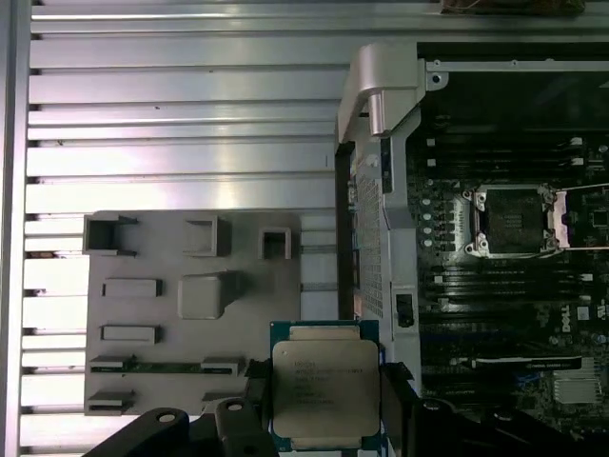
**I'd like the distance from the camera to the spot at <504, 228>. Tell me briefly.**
Somewhere near 380 millimetres.

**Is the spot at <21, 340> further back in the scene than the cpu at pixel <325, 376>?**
Yes

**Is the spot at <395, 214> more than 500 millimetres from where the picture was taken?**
No

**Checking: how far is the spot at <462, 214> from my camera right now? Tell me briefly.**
382 millimetres from the camera.

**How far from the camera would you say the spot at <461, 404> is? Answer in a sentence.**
The spot at <461, 404> sits about 371 millimetres away.

